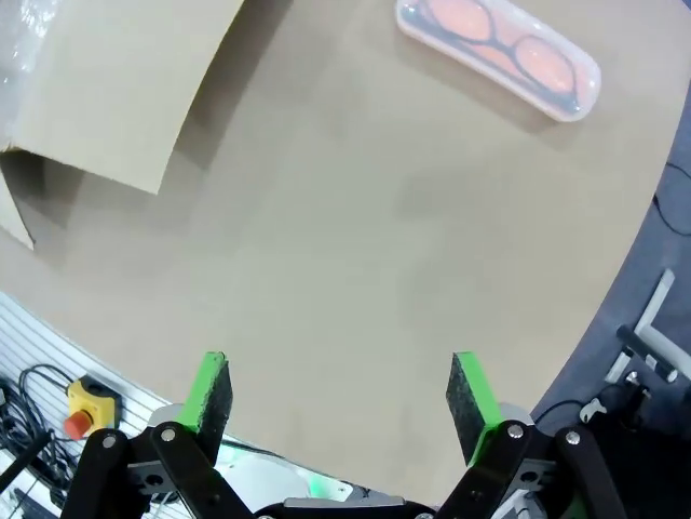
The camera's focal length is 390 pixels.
Between the spot at pixel (x=116, y=384) and the spot at pixel (x=160, y=327), which is at greater depth?
A: the spot at pixel (x=116, y=384) B: the spot at pixel (x=160, y=327)
Answer: A
How big is the depth gap between the pink pack @ (x=497, y=54) and the spot at pixel (x=111, y=16)?
A: 0.044 metres B: 0.063 metres C: 0.030 metres D: 0.092 metres
Answer: B
If I'm looking through this camera, how far away is the spot at pixel (x=483, y=250)?
A: 0.292 metres B: 0.153 metres
Answer: A
What's the depth to the spot at pixel (x=84, y=285)?
A: 2.293 metres B: 0.629 metres C: 0.329 metres D: 1.201 metres
Answer: C
